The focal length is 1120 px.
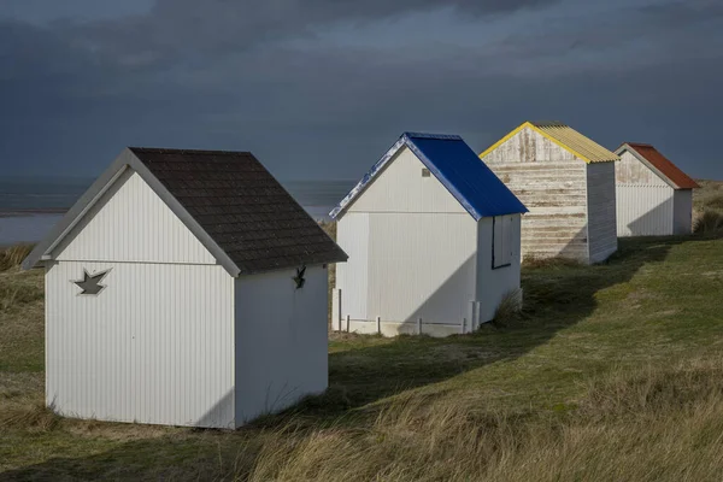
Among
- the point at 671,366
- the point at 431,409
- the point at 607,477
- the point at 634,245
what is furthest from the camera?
the point at 634,245

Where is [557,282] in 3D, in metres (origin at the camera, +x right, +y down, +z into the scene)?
(5.24, 1.11, 29.88)

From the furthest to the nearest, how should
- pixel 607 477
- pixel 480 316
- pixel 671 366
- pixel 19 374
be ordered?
1. pixel 480 316
2. pixel 19 374
3. pixel 671 366
4. pixel 607 477

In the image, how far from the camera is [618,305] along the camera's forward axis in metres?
26.7

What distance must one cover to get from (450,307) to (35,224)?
136 ft

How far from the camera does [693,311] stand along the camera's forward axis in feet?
79.8

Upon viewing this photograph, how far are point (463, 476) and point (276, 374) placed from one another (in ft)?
19.4

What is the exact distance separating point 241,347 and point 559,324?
1180 centimetres

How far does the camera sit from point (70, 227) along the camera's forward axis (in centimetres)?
1554

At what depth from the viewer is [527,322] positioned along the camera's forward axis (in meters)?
25.7

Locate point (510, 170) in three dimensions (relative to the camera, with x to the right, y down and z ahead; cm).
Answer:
(457, -216, 3431)

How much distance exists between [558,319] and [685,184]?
20992 millimetres

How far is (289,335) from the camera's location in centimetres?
1622

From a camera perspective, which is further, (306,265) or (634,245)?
(634,245)

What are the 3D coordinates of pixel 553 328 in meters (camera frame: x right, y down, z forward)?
(4.20, 1.91, 24.42)

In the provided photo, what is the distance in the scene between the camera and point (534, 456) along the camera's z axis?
34.3 ft

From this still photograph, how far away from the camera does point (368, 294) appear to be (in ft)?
81.4

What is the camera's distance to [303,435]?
13.6m

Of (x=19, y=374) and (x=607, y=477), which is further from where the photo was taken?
(x=19, y=374)

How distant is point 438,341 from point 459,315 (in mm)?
1012

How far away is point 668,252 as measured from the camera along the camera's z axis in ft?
118

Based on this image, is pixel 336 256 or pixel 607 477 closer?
pixel 607 477

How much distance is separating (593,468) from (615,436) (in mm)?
1624
